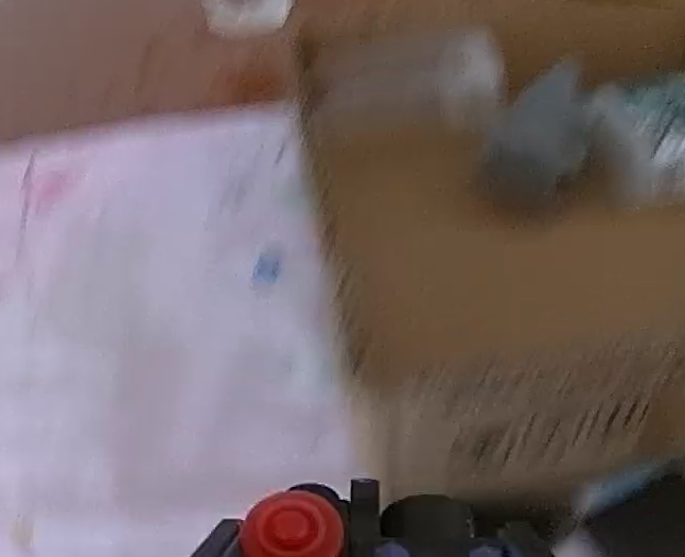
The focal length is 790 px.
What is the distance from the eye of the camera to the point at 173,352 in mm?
336

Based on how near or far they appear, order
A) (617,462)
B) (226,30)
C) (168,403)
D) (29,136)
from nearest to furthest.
(617,462)
(168,403)
(29,136)
(226,30)

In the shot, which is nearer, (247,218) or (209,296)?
(209,296)

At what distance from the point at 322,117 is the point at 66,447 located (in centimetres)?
20.0

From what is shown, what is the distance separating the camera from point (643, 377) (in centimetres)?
23.7

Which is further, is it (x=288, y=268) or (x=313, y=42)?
(x=313, y=42)

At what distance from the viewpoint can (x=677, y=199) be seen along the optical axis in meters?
0.364

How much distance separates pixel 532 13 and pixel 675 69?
0.108 meters

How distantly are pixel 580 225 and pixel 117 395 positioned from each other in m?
0.223

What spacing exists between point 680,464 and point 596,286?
0.291ft

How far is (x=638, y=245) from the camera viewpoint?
0.348m

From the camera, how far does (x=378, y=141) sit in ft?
1.363

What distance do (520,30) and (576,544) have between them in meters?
0.282

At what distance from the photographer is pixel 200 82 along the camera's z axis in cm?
50.6

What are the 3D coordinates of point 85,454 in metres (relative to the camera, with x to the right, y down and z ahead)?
(-0.103, 0.069, 0.299)

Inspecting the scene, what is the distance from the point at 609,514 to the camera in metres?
0.264

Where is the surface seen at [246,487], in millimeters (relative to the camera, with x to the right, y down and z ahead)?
(-36, 78, 287)

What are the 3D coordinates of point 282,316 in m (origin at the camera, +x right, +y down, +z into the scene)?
(-0.027, 0.017, 0.350)

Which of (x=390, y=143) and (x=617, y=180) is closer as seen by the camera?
(x=617, y=180)

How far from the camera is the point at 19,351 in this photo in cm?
34.0

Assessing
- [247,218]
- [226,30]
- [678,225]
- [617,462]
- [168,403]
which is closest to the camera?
[617,462]

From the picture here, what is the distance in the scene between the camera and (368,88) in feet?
1.266

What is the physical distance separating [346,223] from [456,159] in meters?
0.076
